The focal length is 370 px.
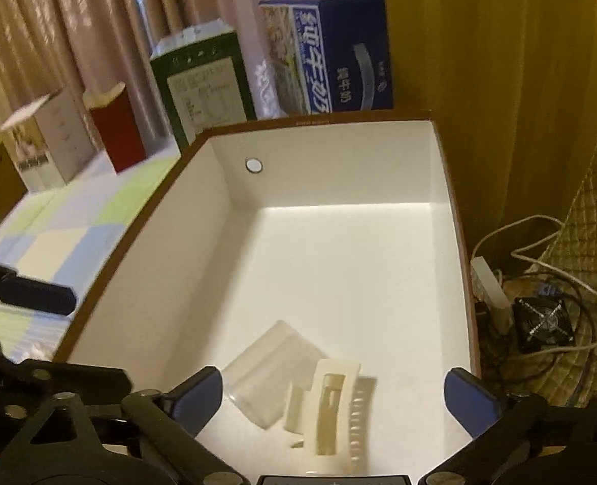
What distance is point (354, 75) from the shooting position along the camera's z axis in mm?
442

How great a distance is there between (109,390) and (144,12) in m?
1.562

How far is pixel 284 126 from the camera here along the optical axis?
38.5cm

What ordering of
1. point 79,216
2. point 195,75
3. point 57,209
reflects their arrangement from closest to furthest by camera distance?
1. point 195,75
2. point 79,216
3. point 57,209

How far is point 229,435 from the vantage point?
0.262 m

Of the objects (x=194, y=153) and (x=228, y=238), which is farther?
(x=228, y=238)

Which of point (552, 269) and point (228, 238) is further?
point (552, 269)

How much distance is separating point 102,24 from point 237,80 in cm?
129.2

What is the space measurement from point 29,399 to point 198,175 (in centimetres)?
31.7

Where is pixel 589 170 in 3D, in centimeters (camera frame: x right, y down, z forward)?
(50.2, -14.2, 51.6)

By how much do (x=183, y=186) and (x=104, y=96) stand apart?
1.326ft

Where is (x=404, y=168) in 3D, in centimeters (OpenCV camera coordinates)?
(11.2, -8.1, 39.2)

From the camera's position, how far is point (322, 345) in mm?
308

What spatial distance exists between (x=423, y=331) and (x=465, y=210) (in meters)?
0.523

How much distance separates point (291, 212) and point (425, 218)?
6.09 inches

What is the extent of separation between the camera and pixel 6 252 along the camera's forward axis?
0.569m

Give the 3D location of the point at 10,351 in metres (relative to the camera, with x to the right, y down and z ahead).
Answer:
(-0.384, 0.128, 0.380)

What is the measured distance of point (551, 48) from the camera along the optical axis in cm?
48.5

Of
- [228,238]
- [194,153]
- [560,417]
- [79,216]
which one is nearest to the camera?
[560,417]

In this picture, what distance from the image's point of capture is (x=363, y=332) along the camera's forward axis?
30.9 centimetres

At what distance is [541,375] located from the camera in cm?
56.0

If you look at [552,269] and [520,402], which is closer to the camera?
[520,402]

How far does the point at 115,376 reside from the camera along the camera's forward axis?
0.143 meters
